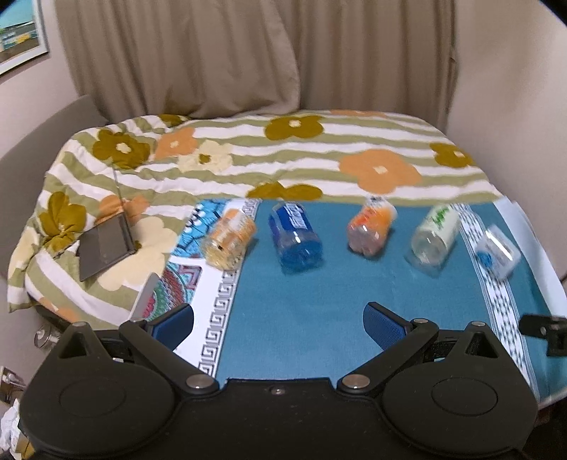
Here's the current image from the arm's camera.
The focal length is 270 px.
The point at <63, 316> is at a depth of 26 in.
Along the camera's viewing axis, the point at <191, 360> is 12 in out.
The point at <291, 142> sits 40 in from the camera.
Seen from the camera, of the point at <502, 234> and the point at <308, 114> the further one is the point at <308, 114>.
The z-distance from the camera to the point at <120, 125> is 44 in.
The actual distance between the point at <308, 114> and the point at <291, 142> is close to 11 in.
